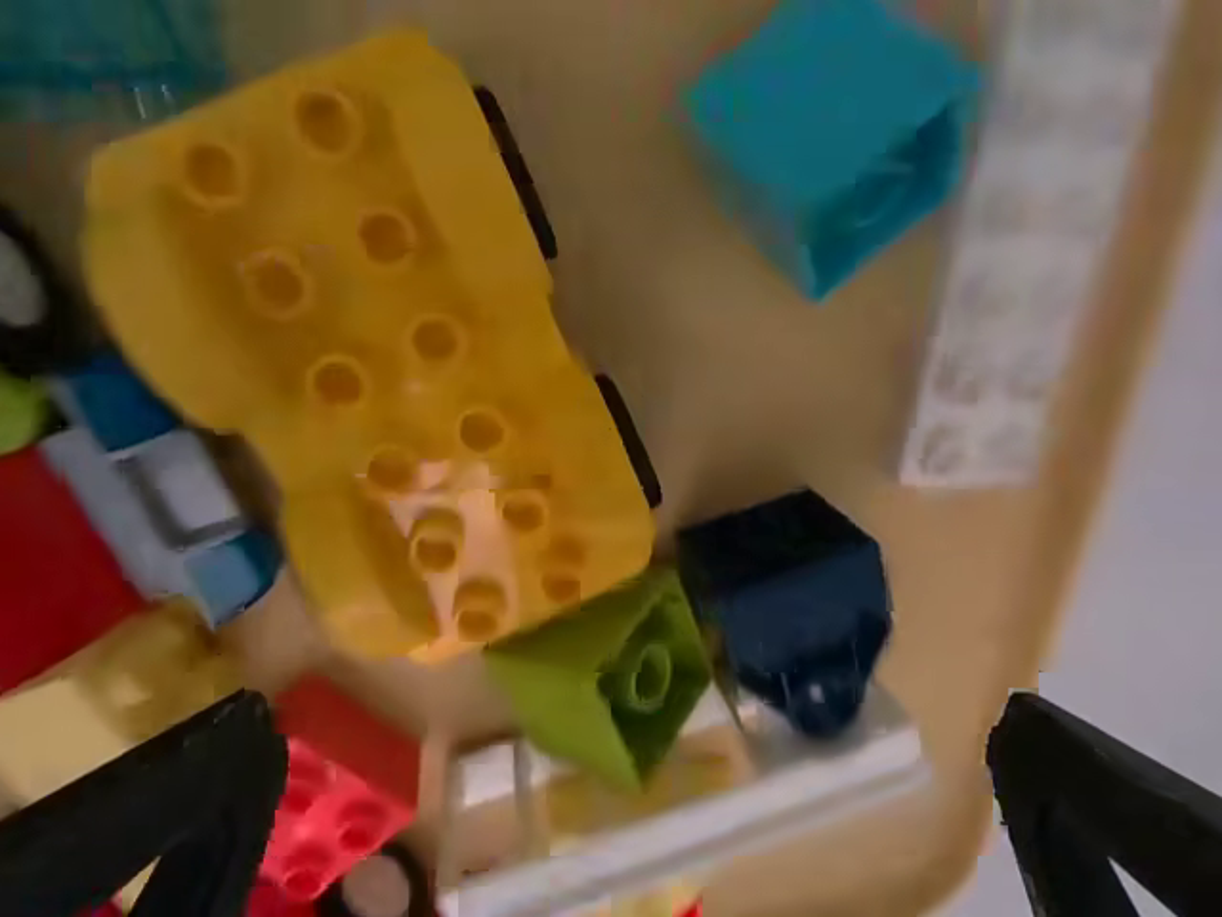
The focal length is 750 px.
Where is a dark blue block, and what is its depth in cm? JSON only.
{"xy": [787, 597], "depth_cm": 14.0}
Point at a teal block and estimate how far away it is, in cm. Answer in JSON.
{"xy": [837, 134], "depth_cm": 11.9}
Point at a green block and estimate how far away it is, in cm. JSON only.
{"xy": [615, 679], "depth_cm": 14.7}
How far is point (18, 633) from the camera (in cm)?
12.1
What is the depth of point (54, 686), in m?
0.12
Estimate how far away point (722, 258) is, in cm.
14.5
